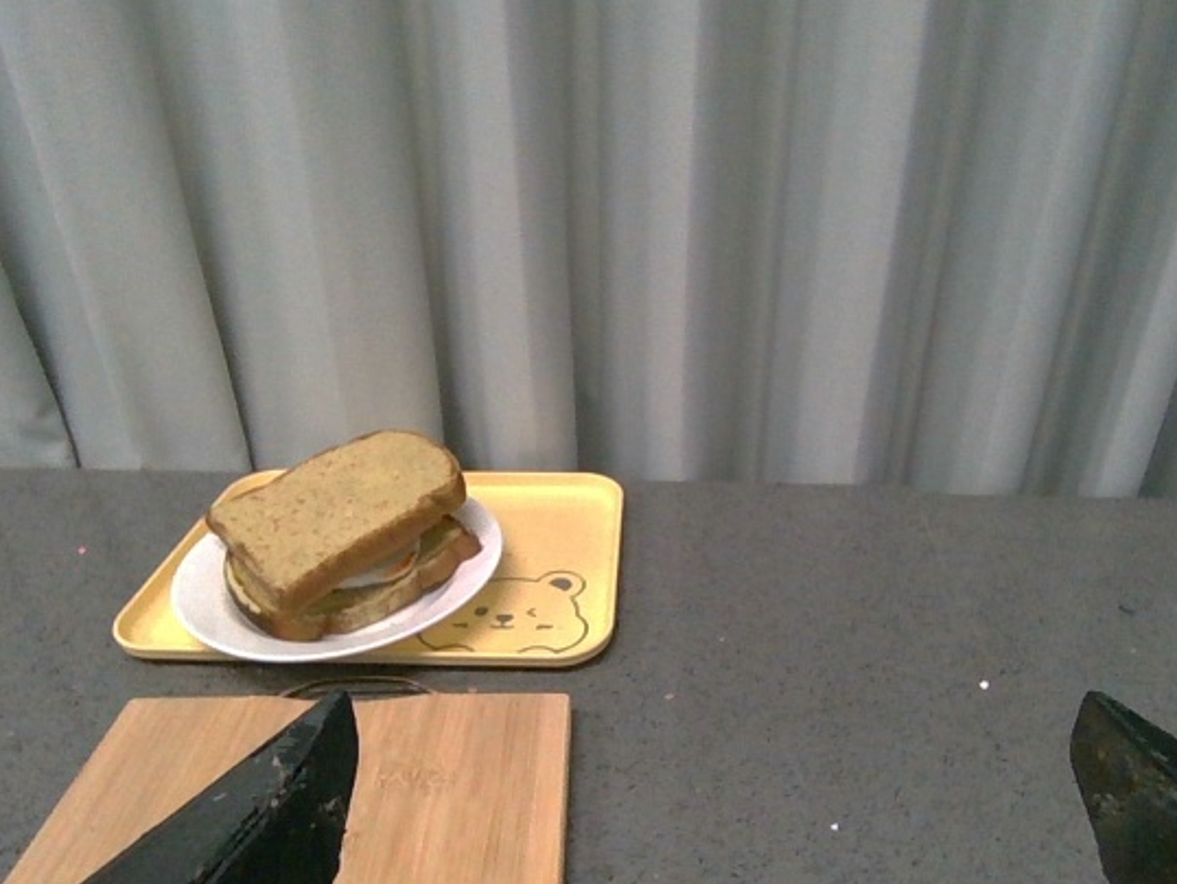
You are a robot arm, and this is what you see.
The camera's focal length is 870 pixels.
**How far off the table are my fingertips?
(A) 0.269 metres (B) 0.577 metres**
(A)

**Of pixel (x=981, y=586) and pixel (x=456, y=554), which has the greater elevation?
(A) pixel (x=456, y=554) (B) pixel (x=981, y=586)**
(A)

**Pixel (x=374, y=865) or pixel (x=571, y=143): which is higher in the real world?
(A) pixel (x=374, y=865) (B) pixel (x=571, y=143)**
(B)

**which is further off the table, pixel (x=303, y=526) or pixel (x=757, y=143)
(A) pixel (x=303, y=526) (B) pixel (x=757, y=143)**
(B)

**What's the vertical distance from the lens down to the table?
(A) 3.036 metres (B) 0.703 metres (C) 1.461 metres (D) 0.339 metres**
(D)

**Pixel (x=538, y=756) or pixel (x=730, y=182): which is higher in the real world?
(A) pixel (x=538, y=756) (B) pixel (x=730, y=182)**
(B)

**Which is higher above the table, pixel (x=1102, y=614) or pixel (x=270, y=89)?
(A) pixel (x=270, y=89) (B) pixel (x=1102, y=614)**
(A)

